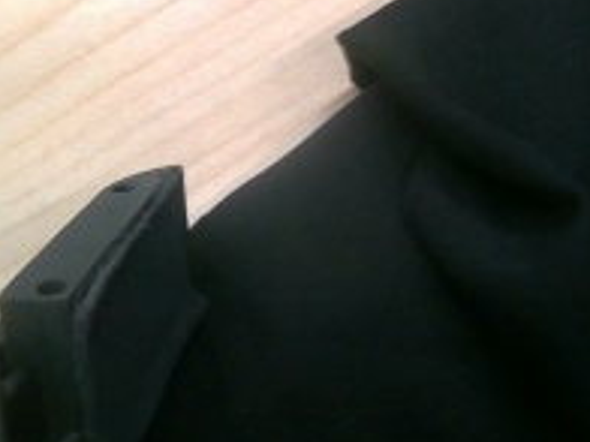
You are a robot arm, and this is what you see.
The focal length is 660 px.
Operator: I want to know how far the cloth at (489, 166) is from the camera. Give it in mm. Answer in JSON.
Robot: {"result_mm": 113}
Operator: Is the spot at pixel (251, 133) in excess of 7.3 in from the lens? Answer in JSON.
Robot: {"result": false}
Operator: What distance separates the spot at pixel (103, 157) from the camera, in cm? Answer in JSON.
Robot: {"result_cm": 12.7}
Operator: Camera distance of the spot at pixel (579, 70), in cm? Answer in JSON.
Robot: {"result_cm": 14.2}
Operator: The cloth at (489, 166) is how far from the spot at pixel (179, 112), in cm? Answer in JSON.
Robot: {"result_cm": 6.1}
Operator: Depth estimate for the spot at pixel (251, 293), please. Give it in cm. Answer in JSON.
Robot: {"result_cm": 10.3}
